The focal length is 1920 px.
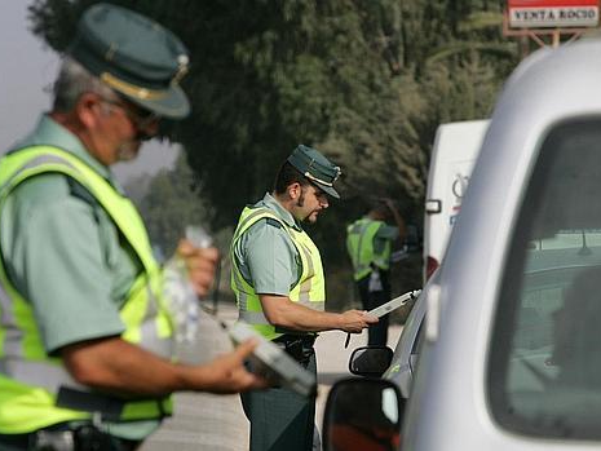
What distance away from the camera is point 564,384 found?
346 cm

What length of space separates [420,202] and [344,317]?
27205 mm

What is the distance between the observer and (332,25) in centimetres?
4362

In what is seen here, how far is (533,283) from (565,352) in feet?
6.22

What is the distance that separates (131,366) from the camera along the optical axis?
3.68 metres

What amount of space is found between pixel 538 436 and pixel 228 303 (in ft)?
162

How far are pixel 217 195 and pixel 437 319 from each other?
4960 cm

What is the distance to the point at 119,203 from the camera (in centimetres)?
383

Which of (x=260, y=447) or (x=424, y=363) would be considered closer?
(x=424, y=363)

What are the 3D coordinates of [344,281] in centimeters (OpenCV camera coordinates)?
(105, 133, 4612)

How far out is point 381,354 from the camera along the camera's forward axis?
6980mm

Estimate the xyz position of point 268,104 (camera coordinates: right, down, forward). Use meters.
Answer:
(-0.75, -2.82, 44.66)

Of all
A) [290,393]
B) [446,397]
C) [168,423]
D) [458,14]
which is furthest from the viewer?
[458,14]

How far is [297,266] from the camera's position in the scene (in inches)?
289

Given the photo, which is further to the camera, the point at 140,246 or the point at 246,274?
the point at 246,274

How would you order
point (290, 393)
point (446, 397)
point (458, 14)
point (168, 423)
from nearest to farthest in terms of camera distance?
point (446, 397) → point (290, 393) → point (168, 423) → point (458, 14)

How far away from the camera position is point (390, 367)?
260 inches

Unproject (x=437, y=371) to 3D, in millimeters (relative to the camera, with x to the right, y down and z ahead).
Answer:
(243, 259, 3410)

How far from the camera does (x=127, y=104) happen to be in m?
3.86

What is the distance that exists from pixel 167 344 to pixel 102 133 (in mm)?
451

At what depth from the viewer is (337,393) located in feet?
12.4

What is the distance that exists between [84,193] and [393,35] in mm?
42081

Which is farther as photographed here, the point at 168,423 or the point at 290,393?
the point at 168,423
